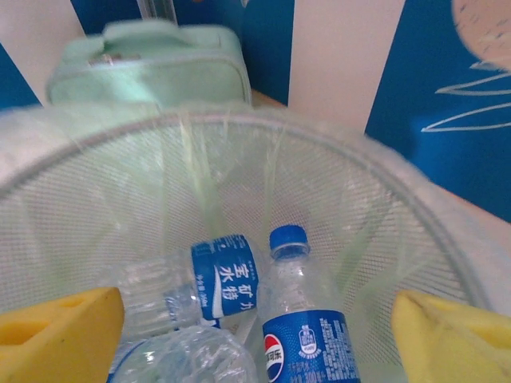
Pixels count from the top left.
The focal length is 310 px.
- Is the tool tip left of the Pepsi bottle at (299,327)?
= Yes
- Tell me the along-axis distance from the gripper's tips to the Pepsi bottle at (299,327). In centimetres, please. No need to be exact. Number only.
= 6
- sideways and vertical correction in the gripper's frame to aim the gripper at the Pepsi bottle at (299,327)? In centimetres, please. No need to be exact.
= 3 to the right; 8 down
